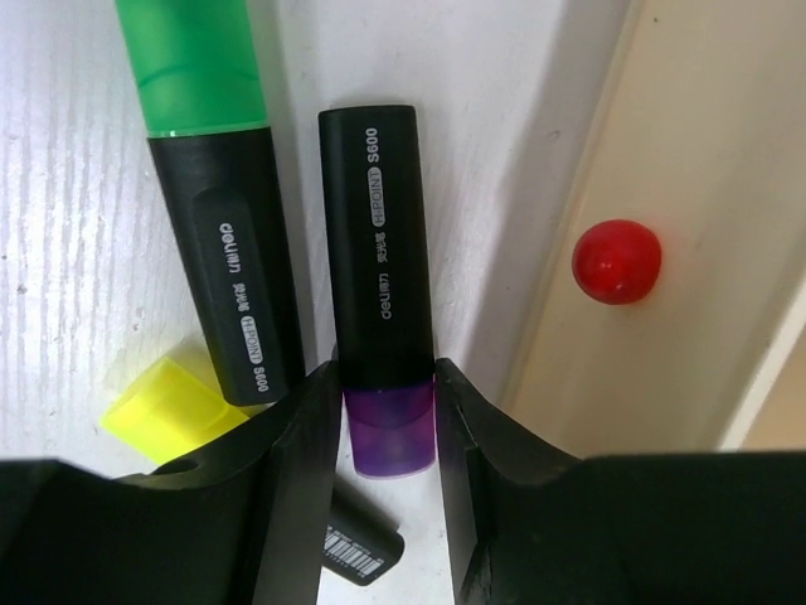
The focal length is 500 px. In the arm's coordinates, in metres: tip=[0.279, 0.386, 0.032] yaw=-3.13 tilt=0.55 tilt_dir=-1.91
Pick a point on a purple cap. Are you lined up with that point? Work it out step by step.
Purple cap: pixel (393, 419)
Spot straight below the gripper: (388, 370)
Offset right in the picture ~ -0.001 m
Offset up in the picture ~ -0.009 m
Picture right, in the arm's axes = (cos(yaw), sin(yaw)) = (cos(-3.13), sin(-3.13)) = (-1.000, -0.012)
Picture up, in the arm's axes = (-sin(yaw), cos(yaw)) = (0.012, -1.000)
Move = offset right * picture right + offset up * picture up = -0.001 * (-1.000, -0.012) + (-0.009) * (0.012, -1.000) = (0.001, 0.009) m
Goal = tip + move = (0.279, 0.386) + (0.001, 0.009) = (0.280, 0.395) m
Length of the move = sqrt(0.001**2 + 0.009**2) = 0.009 m
Lined up (within 0.02 m)? 0.009 < 0.02, so yes
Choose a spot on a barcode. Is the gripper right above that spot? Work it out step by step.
Barcode: pixel (348, 553)
Spot straight below the gripper: (388, 370)
Offset right in the picture ~ -0.017 m
Offset up in the picture ~ -0.063 m
Picture right, in the arm's axes = (cos(yaw), sin(yaw)) = (cos(-3.13), sin(-3.13)) = (-1.000, -0.012)
Picture up, in the arm's axes = (-sin(yaw), cos(yaw)) = (0.012, -1.000)
Move = offset right * picture right + offset up * picture up = -0.017 * (-1.000, -0.012) + (-0.063) * (0.012, -1.000) = (0.016, 0.063) m
Goal = tip + move = (0.279, 0.386) + (0.016, 0.063) = (0.295, 0.449) m
Length of the move = sqrt(0.016**2 + 0.063**2) = 0.065 m
Lined up (within 0.02 m)? 0.065 >= 0.02, so no
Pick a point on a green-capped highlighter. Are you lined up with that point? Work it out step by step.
Green-capped highlighter: pixel (192, 53)
Spot straight below the gripper: (388, 370)
Offset right in the picture ~ -0.041 m
Offset up in the picture ~ 0.084 m
Picture right, in the arm's axes = (cos(yaw), sin(yaw)) = (cos(-3.13), sin(-3.13)) = (-1.000, -0.012)
Picture up, in the arm's axes = (-sin(yaw), cos(yaw)) = (0.012, -1.000)
Move = offset right * picture right + offset up * picture up = -0.041 * (-1.000, -0.012) + 0.084 * (0.012, -1.000) = (0.042, -0.084) m
Goal = tip + move = (0.279, 0.386) + (0.042, -0.084) = (0.321, 0.302) m
Length of the move = sqrt(0.042**2 + (-0.084)**2) = 0.094 m
Lined up (within 0.02 m)? 0.094 >= 0.02, so no
